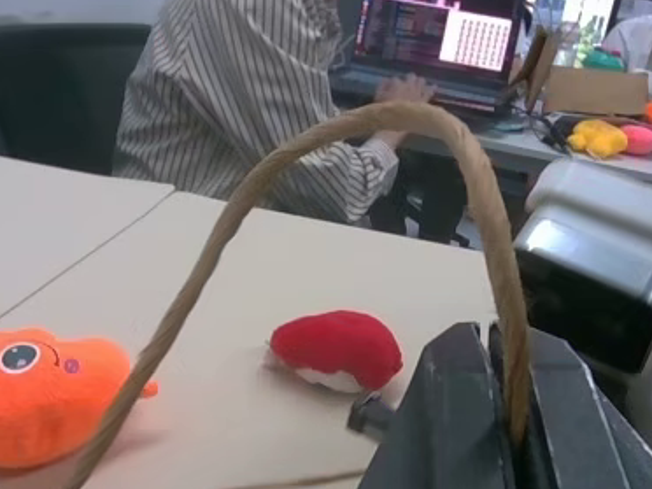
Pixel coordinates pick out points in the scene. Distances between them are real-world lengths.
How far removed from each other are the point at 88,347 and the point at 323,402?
142mm

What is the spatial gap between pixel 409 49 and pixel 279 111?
434mm

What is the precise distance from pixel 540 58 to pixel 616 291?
1.129 m

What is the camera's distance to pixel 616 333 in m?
0.164

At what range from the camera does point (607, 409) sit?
0.068m

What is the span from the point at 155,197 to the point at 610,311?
608mm

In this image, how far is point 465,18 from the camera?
128.8cm

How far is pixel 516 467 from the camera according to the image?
2.66 inches

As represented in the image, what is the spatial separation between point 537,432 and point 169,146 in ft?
3.863

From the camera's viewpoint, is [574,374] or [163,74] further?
[163,74]

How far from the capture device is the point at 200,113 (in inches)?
43.18

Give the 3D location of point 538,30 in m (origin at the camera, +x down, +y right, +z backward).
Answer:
(-0.360, 0.358, -1.159)

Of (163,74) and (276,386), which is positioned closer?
(276,386)

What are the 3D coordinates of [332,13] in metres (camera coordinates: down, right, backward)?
(-0.344, 0.012, -1.066)

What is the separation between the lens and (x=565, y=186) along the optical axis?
0.175 meters

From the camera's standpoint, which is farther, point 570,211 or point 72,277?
point 72,277

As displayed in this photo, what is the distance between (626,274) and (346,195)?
2.872 ft

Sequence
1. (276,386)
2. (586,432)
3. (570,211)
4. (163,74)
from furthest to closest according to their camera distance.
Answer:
(163,74) > (276,386) > (570,211) > (586,432)

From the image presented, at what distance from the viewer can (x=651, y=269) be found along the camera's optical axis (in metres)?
0.161

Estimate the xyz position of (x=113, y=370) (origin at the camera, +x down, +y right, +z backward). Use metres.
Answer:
(0.066, -0.109, -0.370)

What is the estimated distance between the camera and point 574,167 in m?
0.180

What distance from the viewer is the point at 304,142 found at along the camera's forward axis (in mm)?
118

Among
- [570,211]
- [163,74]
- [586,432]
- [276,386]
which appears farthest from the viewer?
[163,74]
